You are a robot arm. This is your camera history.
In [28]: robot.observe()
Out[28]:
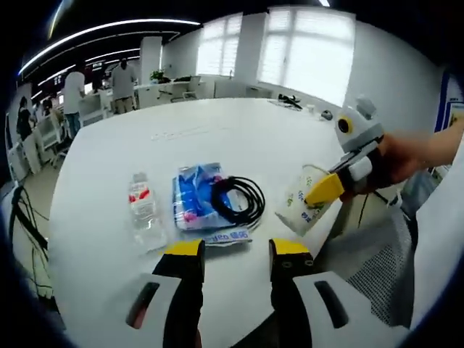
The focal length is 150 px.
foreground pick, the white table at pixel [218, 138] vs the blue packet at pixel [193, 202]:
The blue packet
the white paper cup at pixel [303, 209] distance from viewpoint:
16.9cm
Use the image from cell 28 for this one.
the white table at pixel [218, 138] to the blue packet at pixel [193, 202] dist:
34.3cm
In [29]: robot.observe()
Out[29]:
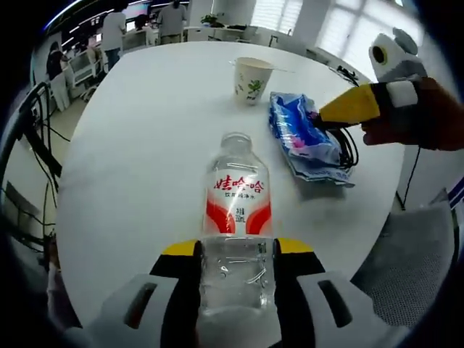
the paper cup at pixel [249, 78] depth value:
22.1cm
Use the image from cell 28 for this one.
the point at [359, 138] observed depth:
16.7cm
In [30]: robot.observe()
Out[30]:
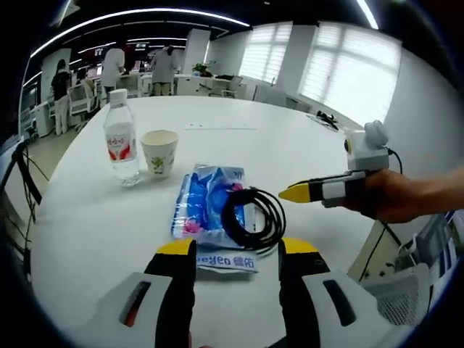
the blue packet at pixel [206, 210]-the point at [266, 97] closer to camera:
The blue packet at pixel [206, 210]
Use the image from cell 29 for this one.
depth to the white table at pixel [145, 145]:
18.4cm
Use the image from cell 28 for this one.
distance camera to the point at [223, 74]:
334.8cm
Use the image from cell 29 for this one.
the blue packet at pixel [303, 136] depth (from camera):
20.6cm
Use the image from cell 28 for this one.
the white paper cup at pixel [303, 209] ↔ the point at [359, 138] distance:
13.5cm
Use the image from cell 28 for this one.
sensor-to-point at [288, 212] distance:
17.8cm
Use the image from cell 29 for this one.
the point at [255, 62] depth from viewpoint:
23.4cm
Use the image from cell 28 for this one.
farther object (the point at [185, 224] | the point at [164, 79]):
The point at [164, 79]
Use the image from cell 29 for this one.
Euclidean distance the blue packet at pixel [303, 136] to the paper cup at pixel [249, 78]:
12.9cm
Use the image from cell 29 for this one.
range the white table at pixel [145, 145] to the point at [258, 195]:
17.0cm
